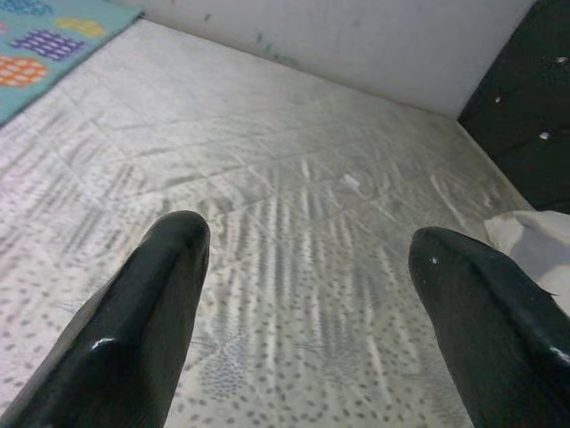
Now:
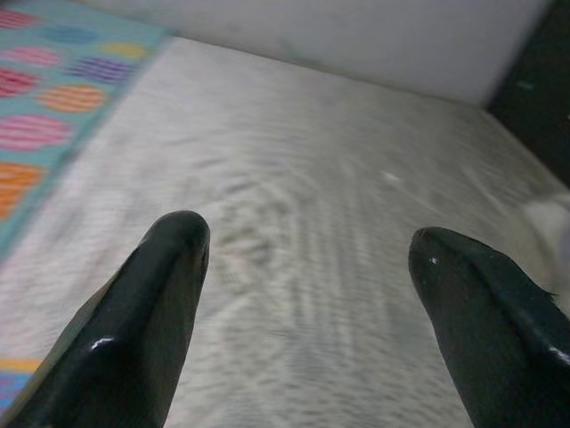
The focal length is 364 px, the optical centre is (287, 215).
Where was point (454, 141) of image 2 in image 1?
[423, 150]
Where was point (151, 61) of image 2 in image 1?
[111, 42]
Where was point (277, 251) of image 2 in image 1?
[216, 252]
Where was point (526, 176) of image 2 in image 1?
[491, 191]
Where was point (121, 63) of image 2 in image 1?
[76, 40]
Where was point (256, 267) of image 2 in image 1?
hidden
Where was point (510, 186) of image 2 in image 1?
[475, 199]
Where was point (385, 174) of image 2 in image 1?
[347, 178]
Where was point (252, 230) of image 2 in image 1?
hidden
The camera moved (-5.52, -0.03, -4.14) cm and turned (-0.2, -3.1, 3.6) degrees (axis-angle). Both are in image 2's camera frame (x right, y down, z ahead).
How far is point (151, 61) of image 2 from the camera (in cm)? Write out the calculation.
In image 1: (111, 42)
Lens distortion: small
With the camera's turn undone = (111, 42) rotated by (0.2, 3.1, -3.6) degrees = (124, 55)
Shift in x = 124 - 151 = -27 px
Pixels from centre = 124 - 287 = -163 px
Depth = (focal length × move right - pixels from centre × move ahead) / shift = (364 × (-5.52) - (-163) × (-4.14)) / (-27) = (-2009.28 - 674.82) / (-27) = -2684.1 / (-27) = 99.4 cm
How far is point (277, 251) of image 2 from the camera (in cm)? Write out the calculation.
In image 1: (216, 252)
Lens distortion: small
With the camera's turn undone = (216, 252) rotated by (0.2, 3.1, -3.6) degrees = (239, 254)
Shift in x = 239 - 277 = -38 px
Pixels from centre = 239 - 287 = -48 px
Depth = (focal length × move right - pixels from centre × move ahead) / shift = (364 × (-5.52) - (-48) × (-4.14)) / (-38) = (-2009.28 - 198.72) / (-38) = -2208 / (-38) = 58.1 cm
